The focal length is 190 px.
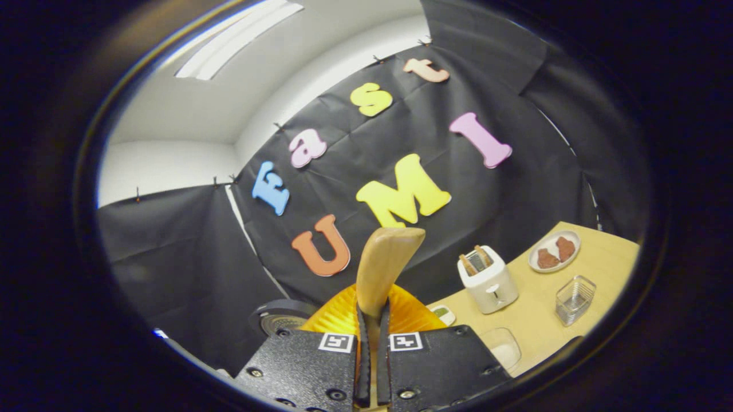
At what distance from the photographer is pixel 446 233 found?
2.388 ft

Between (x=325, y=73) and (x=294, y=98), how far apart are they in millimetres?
367

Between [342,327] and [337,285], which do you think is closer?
[342,327]

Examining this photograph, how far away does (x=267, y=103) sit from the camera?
1392mm

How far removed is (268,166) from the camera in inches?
37.37

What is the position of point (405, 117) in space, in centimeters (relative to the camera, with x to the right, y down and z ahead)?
(17.8, -52.6, 79.5)

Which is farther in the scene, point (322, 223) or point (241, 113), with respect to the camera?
point (241, 113)

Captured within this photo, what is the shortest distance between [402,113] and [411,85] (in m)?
0.239

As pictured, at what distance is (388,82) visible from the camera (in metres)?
0.820

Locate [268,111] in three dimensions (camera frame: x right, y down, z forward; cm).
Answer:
(-100.5, -110.4, 136.8)

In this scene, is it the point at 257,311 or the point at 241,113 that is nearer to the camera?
the point at 257,311

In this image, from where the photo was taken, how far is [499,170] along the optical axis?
2.063 feet

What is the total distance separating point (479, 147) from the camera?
2.148 feet

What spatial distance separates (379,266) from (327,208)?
80.3 centimetres

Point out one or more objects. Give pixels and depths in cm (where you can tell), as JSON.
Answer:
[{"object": "wooden spoon", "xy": [387, 263], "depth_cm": 9.3}, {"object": "plate", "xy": [554, 250]}, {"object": "wire holder", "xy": [575, 300]}, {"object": "clear container", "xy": [504, 347]}]

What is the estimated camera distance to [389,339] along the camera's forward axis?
64 mm

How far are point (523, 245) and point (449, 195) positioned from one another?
45.3 centimetres

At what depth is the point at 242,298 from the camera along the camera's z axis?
711mm
